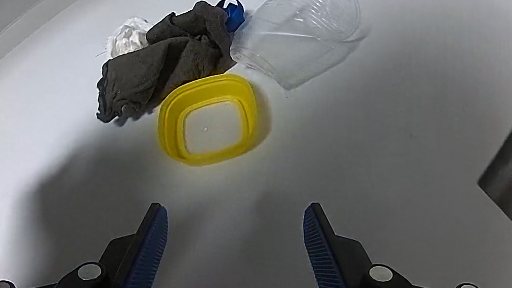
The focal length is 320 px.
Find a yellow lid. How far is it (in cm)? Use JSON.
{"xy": [197, 94], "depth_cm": 24.8}
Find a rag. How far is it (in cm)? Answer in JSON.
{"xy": [188, 45], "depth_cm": 24.3}
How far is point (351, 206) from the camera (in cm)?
17.8
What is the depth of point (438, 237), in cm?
15.2
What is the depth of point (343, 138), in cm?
20.5
